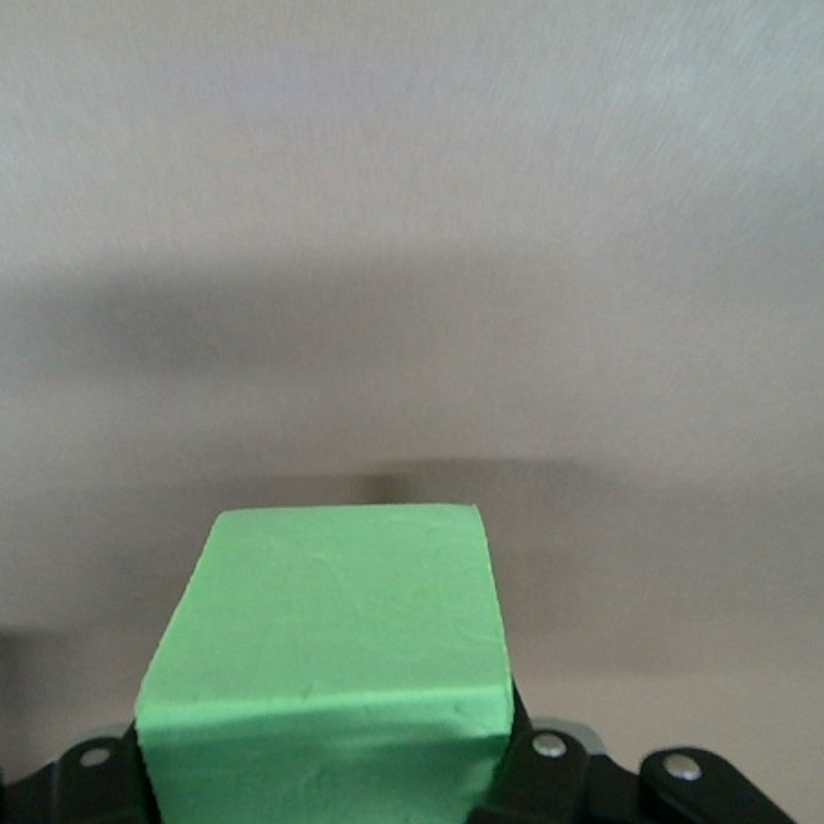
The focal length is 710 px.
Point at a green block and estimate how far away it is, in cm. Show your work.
Location: (326, 697)
Endpoints: (145, 678), (510, 678)
Size in the image = 510 - 145 = 365 px
Actual size: about 5.8 cm
Distance from the camera = focal length * actual size / size in the image = 710 * 5.8 / 365 = 11.3 cm
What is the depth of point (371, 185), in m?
0.180
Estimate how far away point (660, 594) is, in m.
0.208
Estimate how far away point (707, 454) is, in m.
0.194
